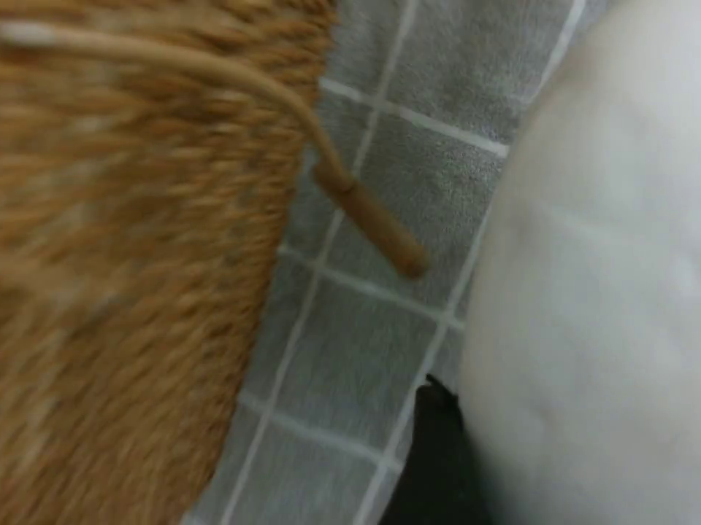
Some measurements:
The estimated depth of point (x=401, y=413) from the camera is 181 millimetres.
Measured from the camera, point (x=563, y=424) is 83 millimetres away.
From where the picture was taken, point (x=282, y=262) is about 182 millimetres away.
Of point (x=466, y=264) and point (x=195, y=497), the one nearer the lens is point (x=466, y=264).
